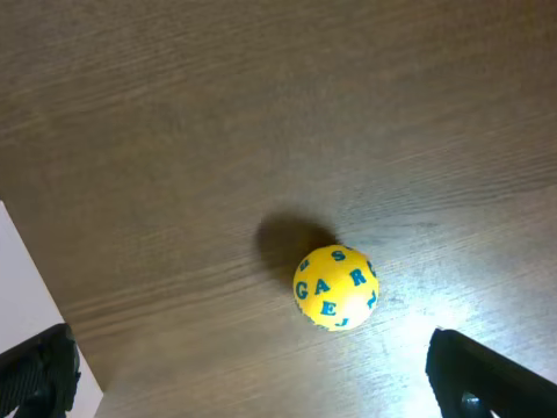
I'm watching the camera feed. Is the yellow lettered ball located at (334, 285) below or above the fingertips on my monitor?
Above
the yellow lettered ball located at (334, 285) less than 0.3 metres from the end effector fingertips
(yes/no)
Yes
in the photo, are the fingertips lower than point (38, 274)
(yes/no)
Yes
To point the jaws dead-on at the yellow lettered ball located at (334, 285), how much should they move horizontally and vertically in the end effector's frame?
Right by 0.053 metres; down by 0.089 metres
